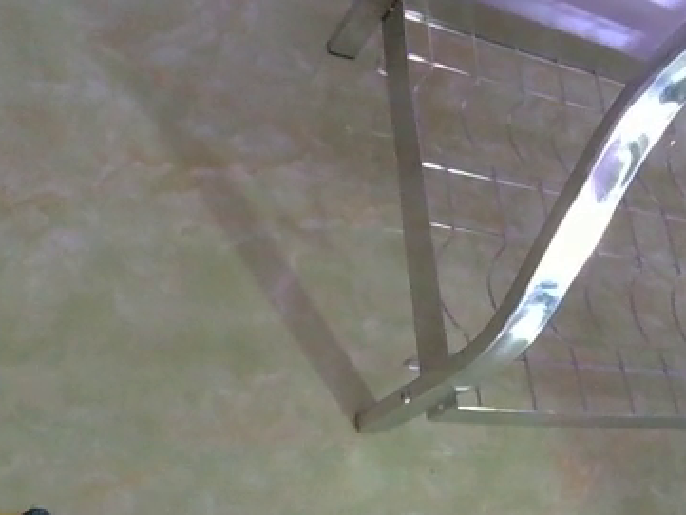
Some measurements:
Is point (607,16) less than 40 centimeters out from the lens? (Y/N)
N.
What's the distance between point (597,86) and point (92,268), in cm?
45.1 centimeters.
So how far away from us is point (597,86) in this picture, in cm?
63.2 centimeters.
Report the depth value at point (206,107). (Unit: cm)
46.0 centimeters.
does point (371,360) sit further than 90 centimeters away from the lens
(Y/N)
N.
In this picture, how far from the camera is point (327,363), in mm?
418 millimeters.
